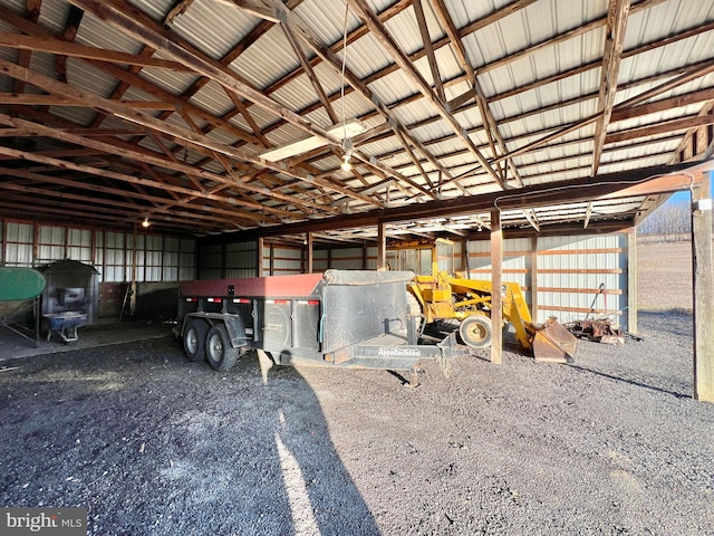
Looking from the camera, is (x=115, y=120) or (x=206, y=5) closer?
(x=206, y=5)

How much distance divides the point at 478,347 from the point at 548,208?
4.73m

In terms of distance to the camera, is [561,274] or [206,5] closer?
[206,5]

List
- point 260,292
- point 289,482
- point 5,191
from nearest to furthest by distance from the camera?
point 289,482 → point 260,292 → point 5,191

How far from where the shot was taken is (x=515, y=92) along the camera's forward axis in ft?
12.3

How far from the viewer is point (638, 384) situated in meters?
4.79

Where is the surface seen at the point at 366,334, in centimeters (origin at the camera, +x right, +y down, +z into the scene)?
(14, 100, 429)

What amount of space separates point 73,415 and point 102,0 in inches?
175

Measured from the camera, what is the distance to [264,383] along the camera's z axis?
15.5ft

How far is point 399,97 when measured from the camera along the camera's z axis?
159 inches

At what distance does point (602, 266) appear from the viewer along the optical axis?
984 centimetres

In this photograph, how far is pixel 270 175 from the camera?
682cm

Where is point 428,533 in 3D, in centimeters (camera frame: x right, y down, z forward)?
(50, 184, 198)

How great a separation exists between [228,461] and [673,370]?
7.88 metres

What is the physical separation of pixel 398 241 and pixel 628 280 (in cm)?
897

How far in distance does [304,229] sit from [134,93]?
20.9ft

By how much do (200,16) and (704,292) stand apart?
764cm

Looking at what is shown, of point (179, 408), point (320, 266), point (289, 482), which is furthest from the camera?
point (320, 266)

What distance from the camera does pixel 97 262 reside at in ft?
42.1

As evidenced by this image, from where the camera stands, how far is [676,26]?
2787 millimetres

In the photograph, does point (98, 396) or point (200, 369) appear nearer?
point (98, 396)

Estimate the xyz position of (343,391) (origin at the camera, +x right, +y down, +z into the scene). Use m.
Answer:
(-0.21, 1.90, 4.40)

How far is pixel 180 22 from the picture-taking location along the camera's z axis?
2877 millimetres
